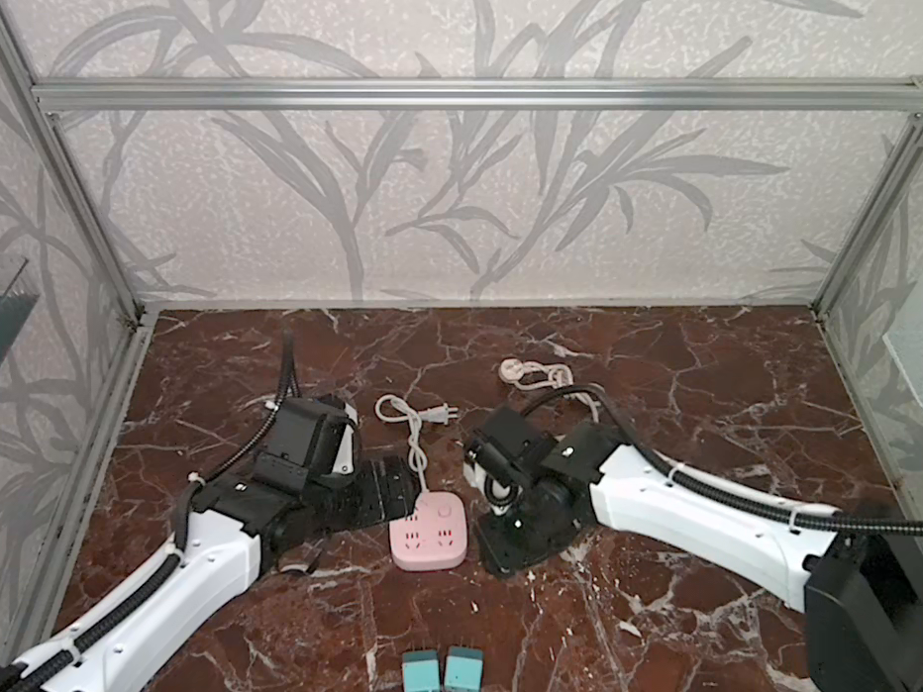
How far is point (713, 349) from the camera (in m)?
1.185
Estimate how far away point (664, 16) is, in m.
0.915
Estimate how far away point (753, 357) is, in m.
1.183
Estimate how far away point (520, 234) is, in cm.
118.3
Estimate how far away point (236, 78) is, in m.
0.963
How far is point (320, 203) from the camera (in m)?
1.127
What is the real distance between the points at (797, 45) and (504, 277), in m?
0.537
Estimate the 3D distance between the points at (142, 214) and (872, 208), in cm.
112.5
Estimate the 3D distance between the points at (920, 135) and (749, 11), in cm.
31.0
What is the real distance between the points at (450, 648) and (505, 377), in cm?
42.2
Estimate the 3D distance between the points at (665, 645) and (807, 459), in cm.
37.2
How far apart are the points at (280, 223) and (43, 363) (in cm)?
40.3
